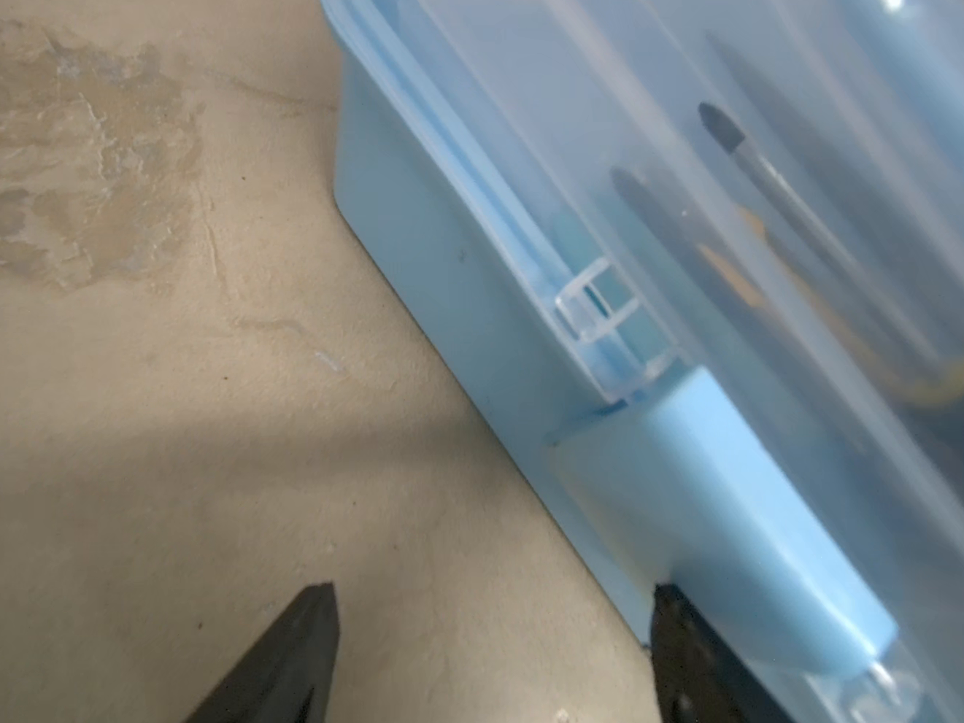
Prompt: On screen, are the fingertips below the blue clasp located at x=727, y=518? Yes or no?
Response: yes

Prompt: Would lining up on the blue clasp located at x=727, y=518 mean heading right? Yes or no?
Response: yes

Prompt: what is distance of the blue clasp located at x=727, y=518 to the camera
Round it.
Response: approx. 8 cm

